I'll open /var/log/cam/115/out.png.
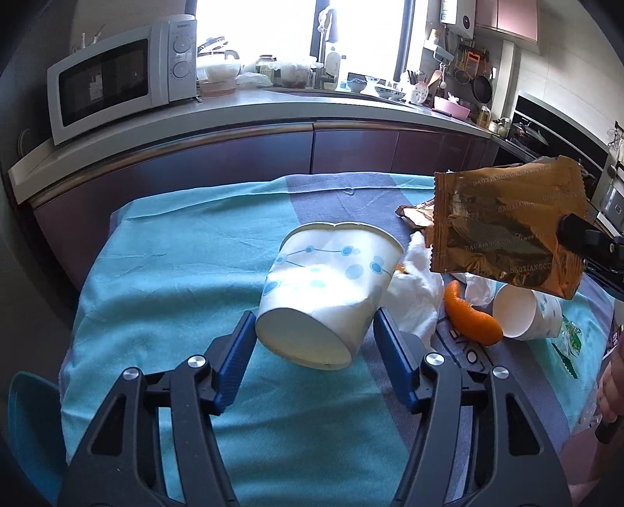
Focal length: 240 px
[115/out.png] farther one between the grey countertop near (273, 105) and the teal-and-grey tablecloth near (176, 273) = The grey countertop.
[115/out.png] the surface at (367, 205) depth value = 29.9 cm.
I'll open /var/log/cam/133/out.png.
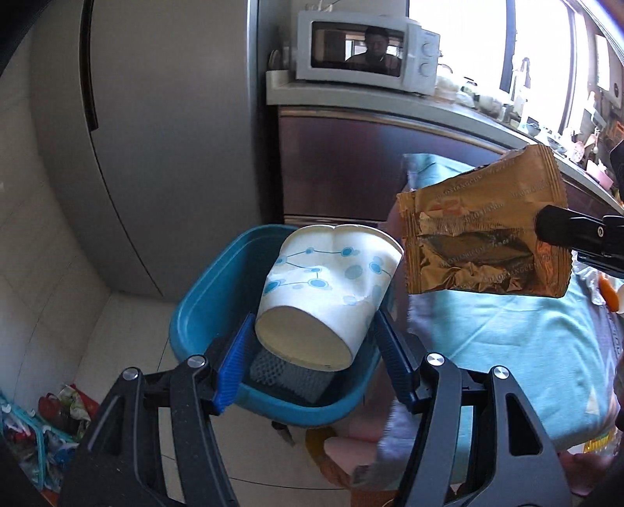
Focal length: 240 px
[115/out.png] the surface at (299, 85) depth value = 87.8 cm.
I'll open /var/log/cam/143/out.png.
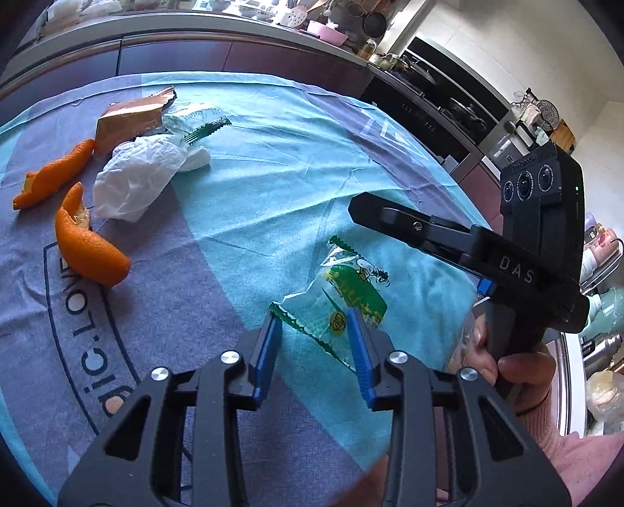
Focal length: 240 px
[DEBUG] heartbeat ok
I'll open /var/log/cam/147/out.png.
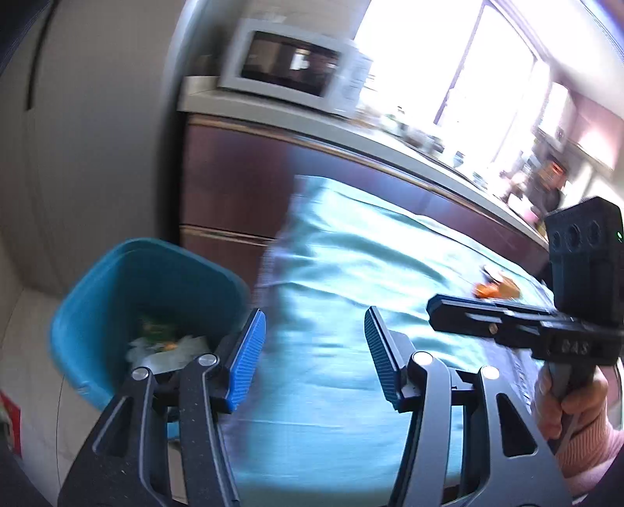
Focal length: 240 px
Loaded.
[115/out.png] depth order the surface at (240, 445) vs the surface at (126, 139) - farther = The surface at (126, 139).
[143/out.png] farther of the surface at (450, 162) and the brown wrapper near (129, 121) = The surface at (450, 162).
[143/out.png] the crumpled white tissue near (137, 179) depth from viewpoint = 10.6 cm.
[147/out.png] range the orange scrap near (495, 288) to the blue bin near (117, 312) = 57.8 cm.
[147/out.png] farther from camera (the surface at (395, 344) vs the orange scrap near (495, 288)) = The orange scrap near (495, 288).
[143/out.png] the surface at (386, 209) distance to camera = 12.4 cm.
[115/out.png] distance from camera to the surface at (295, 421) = 11.5 cm.
